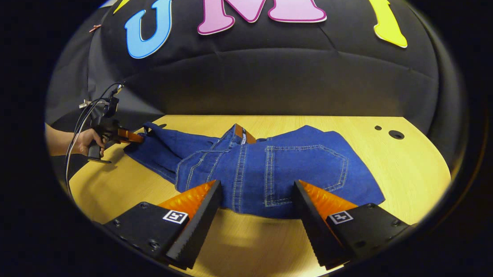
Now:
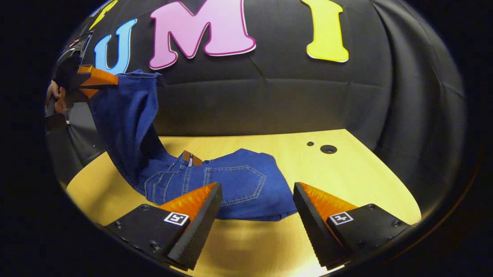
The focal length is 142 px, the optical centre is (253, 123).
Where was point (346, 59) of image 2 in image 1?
[406, 45]
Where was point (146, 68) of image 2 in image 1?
[192, 35]
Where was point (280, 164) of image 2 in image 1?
[354, 146]
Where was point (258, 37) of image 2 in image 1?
[327, 11]
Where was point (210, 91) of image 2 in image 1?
[275, 60]
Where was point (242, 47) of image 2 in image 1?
[312, 16]
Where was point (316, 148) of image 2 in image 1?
[384, 132]
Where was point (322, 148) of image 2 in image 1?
[390, 133]
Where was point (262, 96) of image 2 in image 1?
[333, 70]
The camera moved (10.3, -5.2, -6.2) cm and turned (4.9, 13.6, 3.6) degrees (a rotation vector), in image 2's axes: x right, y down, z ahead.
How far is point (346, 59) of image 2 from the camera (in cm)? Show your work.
Same point in image 1: (406, 45)
Lens distortion: too large to triangulate
Estimated depth: about 36.0 cm
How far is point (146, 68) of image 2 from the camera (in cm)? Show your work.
Same point in image 1: (192, 35)
Lens distortion: too large to triangulate
Estimated depth: about 37.6 cm
